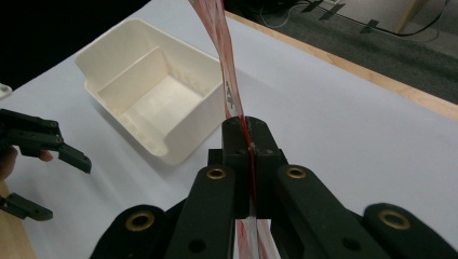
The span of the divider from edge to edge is 51 mm.
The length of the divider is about 122 mm.
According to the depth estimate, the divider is 380 mm from the camera.
